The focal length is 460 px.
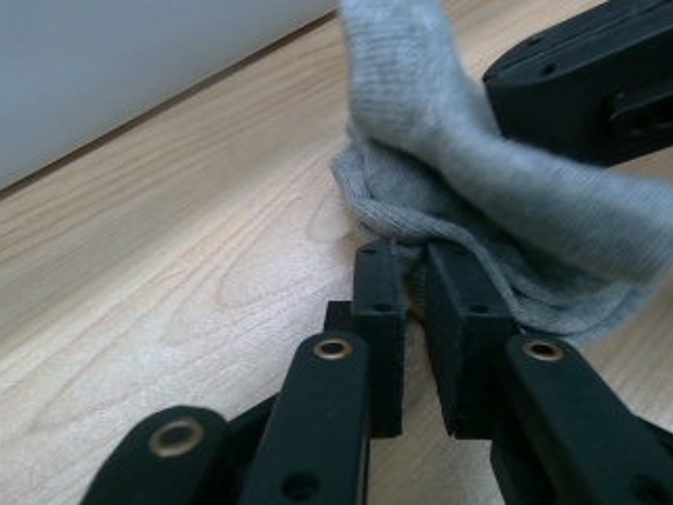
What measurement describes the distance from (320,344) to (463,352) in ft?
0.073

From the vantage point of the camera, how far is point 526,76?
77 mm

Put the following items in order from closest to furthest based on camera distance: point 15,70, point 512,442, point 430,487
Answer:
point 512,442 < point 430,487 < point 15,70

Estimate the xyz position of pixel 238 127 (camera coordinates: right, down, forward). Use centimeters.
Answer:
(-3.1, -4.0, 15.0)

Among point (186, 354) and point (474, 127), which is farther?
point (186, 354)

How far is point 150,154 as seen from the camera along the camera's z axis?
14.4 cm

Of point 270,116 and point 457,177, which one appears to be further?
point 270,116

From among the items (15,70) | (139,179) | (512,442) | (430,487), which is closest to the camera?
(512,442)

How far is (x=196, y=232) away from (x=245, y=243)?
0.046 ft

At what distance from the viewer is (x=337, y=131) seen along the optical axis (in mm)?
148

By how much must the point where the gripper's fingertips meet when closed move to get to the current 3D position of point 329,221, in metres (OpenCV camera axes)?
(-0.019, -0.016, 0.017)

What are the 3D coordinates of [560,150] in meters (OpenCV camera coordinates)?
(0.040, -0.018, 0.080)

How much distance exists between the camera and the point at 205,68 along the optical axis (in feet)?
0.499

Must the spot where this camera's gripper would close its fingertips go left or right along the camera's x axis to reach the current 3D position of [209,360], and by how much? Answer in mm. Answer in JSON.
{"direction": "left", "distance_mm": 47}

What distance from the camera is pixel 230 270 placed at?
0.402ft

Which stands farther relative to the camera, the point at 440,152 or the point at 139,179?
the point at 139,179

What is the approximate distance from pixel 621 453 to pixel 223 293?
0.310 ft

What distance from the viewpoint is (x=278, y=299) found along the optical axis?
0.386 feet

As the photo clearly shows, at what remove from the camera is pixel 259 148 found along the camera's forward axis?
0.145 m

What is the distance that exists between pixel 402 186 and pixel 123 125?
0.104m

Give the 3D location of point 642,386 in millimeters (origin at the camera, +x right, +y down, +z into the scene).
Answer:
(73, 32, 103)

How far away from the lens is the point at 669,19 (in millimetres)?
66

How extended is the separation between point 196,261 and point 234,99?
63 millimetres

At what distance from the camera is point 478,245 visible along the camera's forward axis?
89 mm

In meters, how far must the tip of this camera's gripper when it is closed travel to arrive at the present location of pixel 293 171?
0.051

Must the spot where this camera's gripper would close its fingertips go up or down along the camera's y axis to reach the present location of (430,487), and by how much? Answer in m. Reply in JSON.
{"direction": "down", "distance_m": 0.042}

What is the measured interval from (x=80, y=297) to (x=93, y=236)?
19 mm
